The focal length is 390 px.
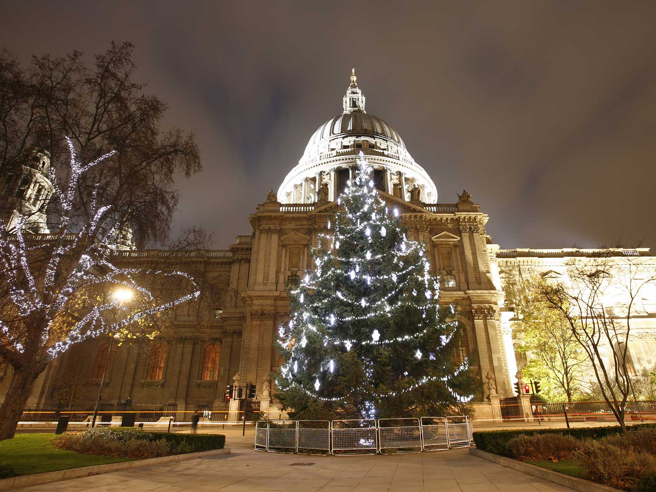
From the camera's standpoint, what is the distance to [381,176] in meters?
59.1

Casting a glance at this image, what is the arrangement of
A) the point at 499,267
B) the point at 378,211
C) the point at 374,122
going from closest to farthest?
the point at 378,211, the point at 499,267, the point at 374,122

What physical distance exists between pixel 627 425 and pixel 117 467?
19337 mm

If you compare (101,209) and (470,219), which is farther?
(470,219)

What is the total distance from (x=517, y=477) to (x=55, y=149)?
19613 mm

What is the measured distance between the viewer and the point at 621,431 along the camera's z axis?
42.9 feet

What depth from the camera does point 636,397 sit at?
32.5 meters

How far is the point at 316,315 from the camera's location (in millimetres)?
17870

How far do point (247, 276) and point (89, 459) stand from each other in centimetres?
3237

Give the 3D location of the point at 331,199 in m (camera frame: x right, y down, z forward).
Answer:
(0.63, -6.64, 55.35)

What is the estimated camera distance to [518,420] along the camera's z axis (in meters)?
26.8

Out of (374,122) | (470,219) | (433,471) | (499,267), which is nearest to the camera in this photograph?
(433,471)

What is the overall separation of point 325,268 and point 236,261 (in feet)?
88.6

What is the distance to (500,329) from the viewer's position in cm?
3424

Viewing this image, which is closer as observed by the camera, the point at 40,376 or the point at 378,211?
the point at 378,211

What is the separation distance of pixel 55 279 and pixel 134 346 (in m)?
28.1

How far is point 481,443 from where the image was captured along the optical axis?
1279cm

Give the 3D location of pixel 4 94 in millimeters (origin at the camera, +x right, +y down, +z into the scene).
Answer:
(-11013, -5188, 13742)

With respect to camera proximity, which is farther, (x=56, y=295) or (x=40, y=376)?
(x=40, y=376)

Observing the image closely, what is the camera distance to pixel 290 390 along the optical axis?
16.0 meters

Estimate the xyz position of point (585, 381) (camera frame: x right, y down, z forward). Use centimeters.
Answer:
(2355, 1236, 3500)

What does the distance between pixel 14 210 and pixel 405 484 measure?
55.5ft

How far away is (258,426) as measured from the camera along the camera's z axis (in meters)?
15.8
